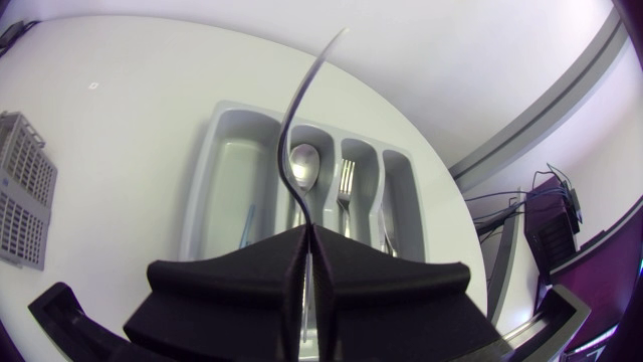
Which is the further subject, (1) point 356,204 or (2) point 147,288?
(1) point 356,204

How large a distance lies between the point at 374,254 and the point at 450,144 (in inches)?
31.85

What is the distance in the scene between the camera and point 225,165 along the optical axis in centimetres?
26.9

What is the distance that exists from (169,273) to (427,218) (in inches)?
16.03

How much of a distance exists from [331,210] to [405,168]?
0.142 metres

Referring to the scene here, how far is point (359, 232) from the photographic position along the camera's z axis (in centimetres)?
28.6

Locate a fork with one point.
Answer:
[346,181]

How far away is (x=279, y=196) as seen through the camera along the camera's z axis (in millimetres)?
219

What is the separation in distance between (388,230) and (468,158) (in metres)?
0.316

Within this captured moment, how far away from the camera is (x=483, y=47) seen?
0.389m

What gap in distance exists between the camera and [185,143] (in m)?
0.264

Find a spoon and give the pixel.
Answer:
(304,164)

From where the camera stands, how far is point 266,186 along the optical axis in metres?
0.271

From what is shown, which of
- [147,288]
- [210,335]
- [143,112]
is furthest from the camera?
[143,112]

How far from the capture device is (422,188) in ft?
1.299

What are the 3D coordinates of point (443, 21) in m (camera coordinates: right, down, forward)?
(0.294, -0.332, 0.370)

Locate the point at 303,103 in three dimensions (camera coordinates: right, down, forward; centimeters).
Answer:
(-1.4, -11.5, 38.3)

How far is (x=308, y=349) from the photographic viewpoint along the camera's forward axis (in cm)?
18.7

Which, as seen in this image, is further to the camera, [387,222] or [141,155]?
[387,222]
